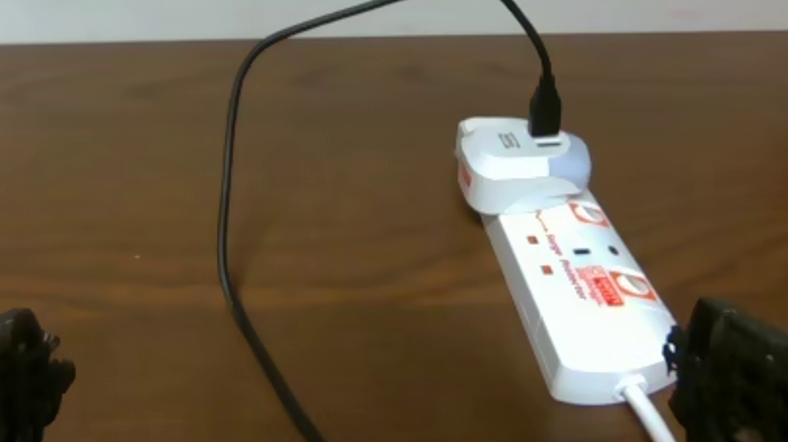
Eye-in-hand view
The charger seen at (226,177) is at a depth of 15 inches.
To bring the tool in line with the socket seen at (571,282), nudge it right.
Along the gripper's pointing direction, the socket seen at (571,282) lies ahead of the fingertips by 7 inches.
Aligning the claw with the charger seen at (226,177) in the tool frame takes 3 inches left and 4 inches down.
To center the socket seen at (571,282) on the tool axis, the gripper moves 4 inches right and 5 inches down.
